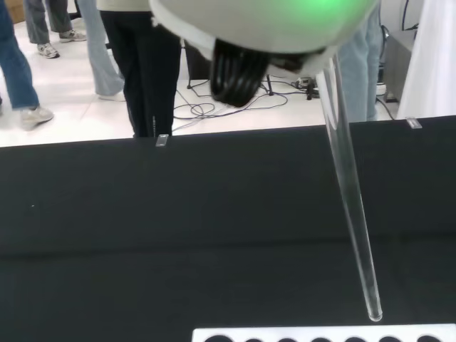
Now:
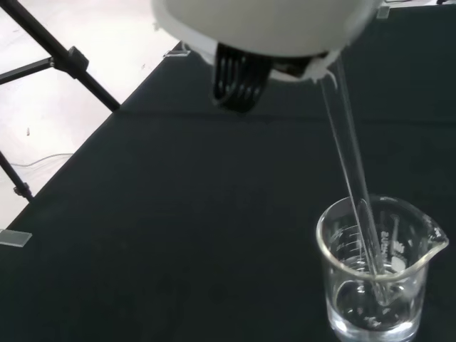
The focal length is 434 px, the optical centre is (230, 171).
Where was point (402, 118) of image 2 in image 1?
[165, 243]
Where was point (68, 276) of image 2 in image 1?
out of view
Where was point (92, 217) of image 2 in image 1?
out of view
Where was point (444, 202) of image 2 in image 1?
[188, 319]
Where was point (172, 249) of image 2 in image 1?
out of view
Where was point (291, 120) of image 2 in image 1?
[74, 254]
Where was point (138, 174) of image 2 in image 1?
out of view
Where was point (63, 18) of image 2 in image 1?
out of view
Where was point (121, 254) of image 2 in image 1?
out of view
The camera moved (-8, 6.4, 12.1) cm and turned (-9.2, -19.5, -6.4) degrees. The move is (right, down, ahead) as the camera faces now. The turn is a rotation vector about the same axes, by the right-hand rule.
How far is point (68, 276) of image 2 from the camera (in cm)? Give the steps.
Same point in image 1: out of view, so can't triangulate
Depth by eye ≈ 41.4 cm
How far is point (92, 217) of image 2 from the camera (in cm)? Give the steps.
Same point in image 1: out of view, so can't triangulate
Depth by eye ≈ 47.0 cm
